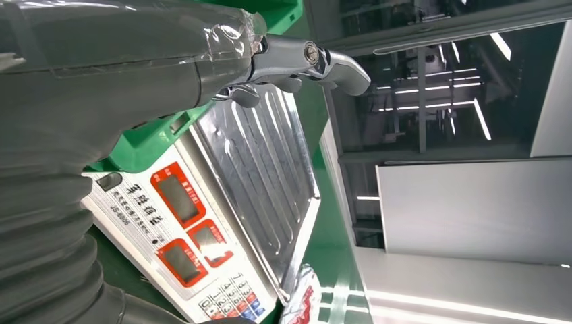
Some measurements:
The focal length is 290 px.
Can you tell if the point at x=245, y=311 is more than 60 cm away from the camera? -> No
